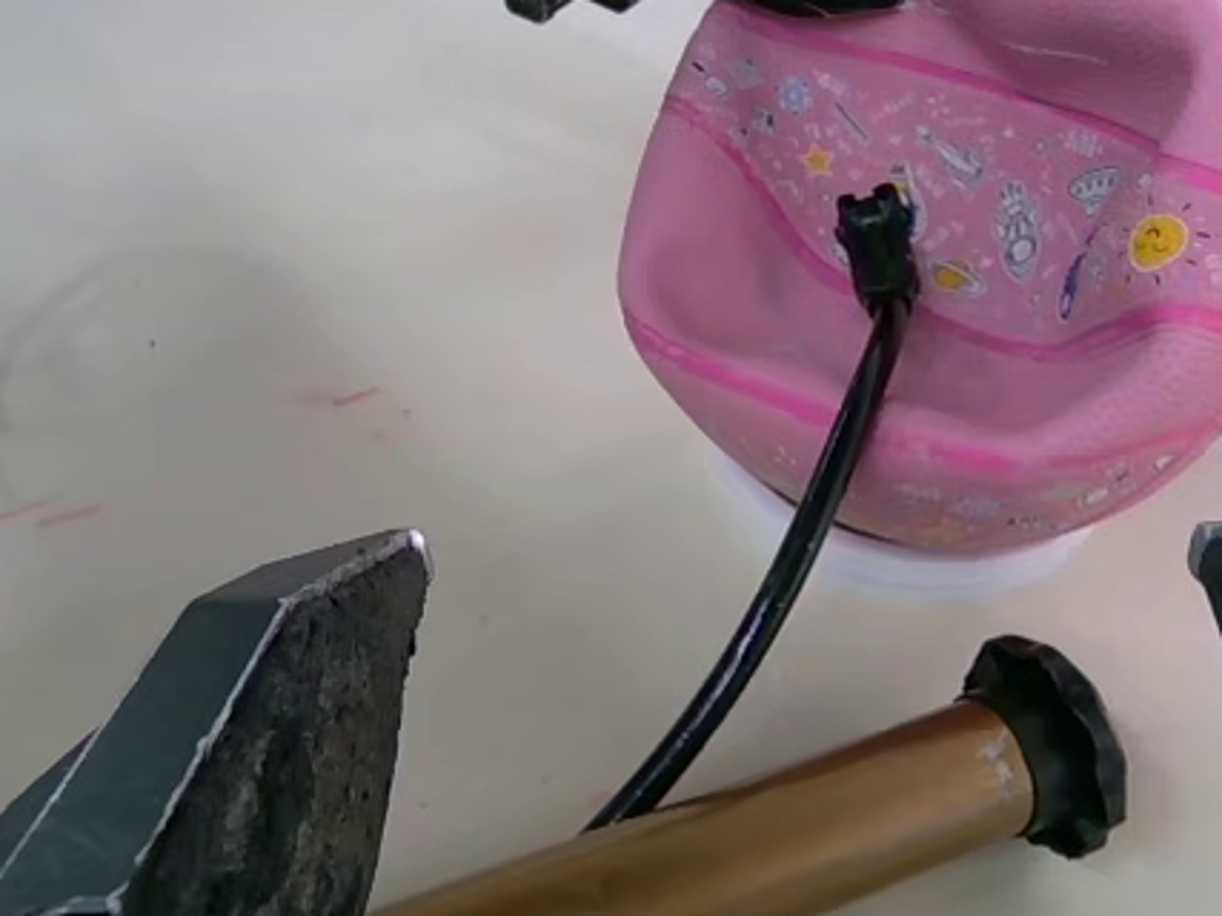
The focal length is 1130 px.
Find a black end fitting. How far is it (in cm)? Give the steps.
Location: (1020, 679)
Endpoints: (1002, 636), (1100, 845)
Size in pixels = √((1100 − 1002)² + (845 − 636)²) = 231 px
Real size ≈ 4.5 cm
Distance from the camera = focal length × real size ÷ size in pixels = 1130 × 4.5 ÷ 231 = 22.0 cm
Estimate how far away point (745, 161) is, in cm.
31.2
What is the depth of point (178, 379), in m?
0.374
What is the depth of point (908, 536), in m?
0.264
